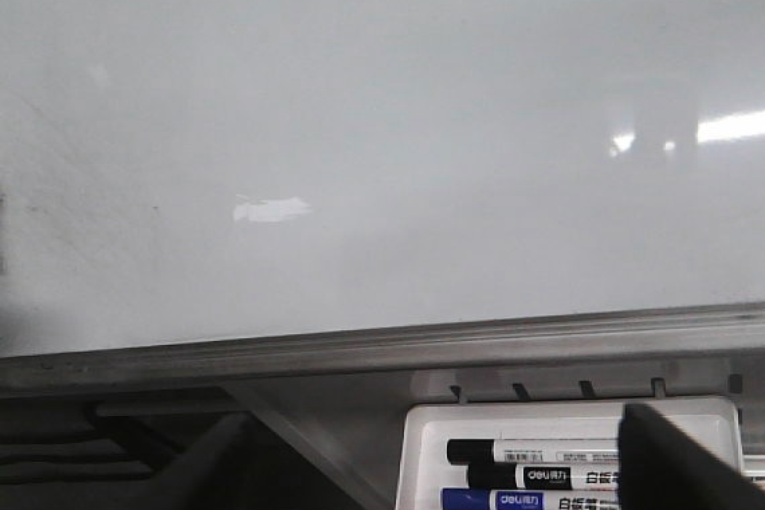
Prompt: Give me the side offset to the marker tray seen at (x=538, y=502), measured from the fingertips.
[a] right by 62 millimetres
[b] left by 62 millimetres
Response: a

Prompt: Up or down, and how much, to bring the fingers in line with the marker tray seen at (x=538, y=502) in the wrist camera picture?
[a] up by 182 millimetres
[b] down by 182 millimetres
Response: b

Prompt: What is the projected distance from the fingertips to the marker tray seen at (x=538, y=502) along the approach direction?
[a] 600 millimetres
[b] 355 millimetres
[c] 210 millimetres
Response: c

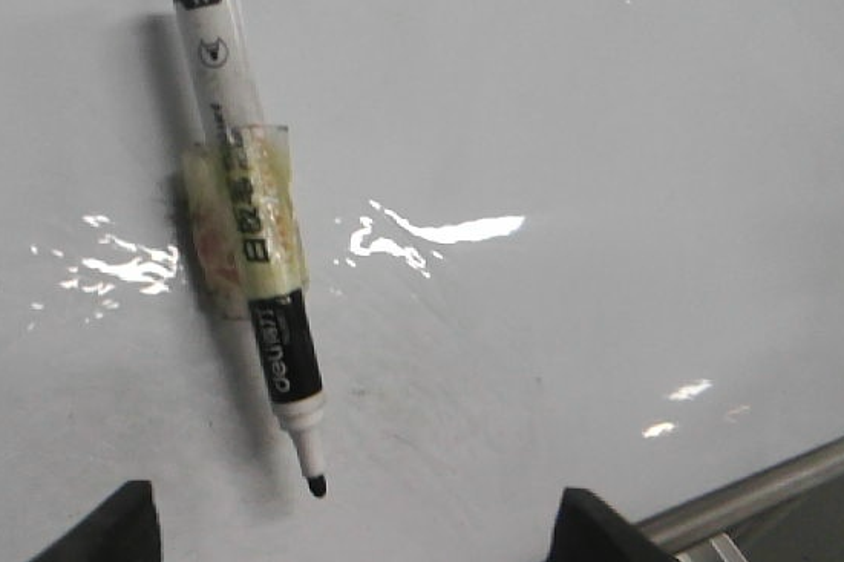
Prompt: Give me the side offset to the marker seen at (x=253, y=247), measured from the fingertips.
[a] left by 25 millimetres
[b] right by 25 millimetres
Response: a

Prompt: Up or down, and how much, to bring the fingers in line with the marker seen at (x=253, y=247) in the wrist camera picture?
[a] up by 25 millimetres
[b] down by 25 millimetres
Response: a

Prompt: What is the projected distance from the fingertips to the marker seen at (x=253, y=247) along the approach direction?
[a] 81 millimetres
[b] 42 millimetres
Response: a

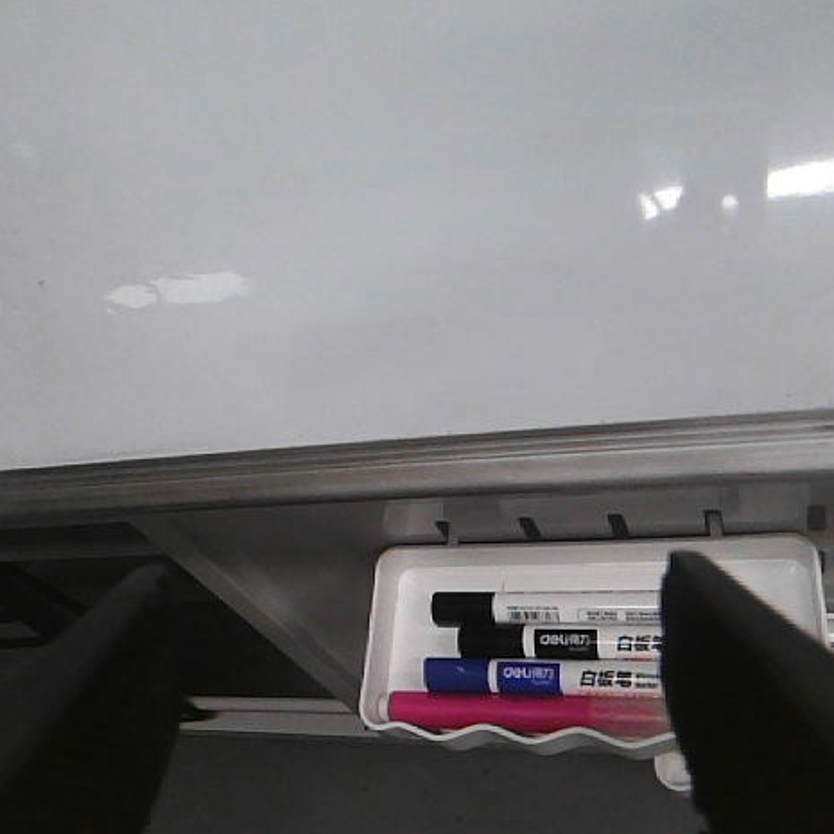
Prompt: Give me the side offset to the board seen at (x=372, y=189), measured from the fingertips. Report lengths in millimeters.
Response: left by 11 millimetres

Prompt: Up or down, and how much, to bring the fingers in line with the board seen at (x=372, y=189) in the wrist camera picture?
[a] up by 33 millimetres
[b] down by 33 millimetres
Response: a

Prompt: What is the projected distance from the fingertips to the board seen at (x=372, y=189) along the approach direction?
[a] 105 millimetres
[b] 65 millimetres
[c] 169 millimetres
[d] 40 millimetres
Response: c

